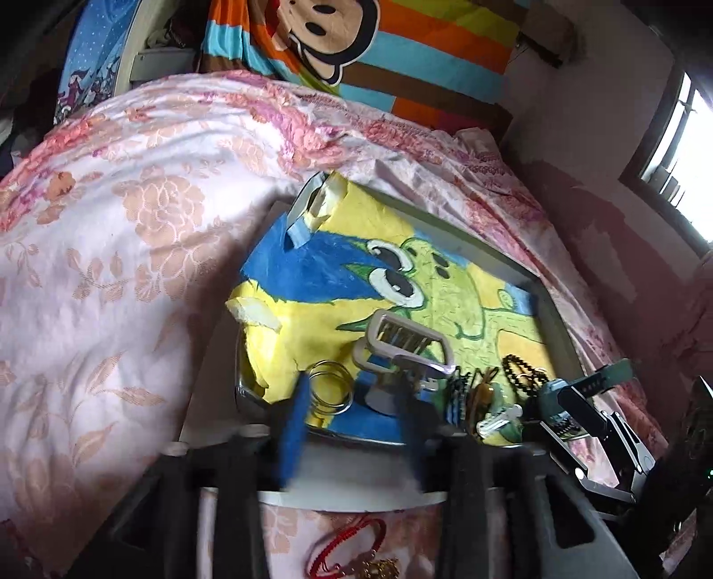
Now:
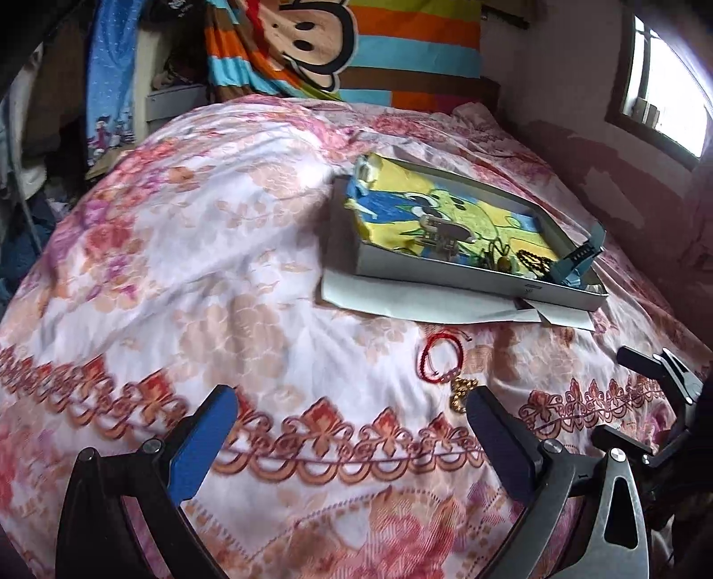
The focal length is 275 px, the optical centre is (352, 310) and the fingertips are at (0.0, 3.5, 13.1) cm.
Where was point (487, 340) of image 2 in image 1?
[427, 508]
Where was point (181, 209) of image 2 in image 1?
[29, 257]
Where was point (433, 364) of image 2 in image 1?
[332, 562]
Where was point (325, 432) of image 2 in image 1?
out of view
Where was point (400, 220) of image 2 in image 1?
[346, 297]
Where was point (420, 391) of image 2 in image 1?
out of view
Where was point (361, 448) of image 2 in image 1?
out of view
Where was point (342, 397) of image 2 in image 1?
out of view
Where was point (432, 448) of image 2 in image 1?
out of view
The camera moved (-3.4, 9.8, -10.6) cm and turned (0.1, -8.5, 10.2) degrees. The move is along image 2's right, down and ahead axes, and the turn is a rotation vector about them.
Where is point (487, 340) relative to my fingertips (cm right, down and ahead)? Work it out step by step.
Same point in image 1: (427, 508)
Lens distortion: too large to triangulate
Depth by eye ≈ 24.8 cm
Right of the camera ≈ 13.4 cm
Down from the camera ≈ 2.9 cm
From the fingertips = (right, down, depth) - fingertips = (13.4, 2.9, 24.8) - (0.0, 3.5, 13.1) = (13.4, -0.6, 11.7) cm
Between the fingers? no
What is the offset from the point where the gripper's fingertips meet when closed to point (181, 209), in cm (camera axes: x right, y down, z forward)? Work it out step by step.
Same point in image 1: (29, 257)
Lens distortion: too large to triangulate
Depth by eye ≈ 21.3 cm
Right of the camera ≈ -16.4 cm
Down from the camera ≈ -9.7 cm
From the fingertips = (right, down, depth) - fingertips = (-16.4, -9.7, 21.3) - (0.0, 3.5, 13.1) = (-16.4, -13.2, 8.2) cm
Between the fingers? no
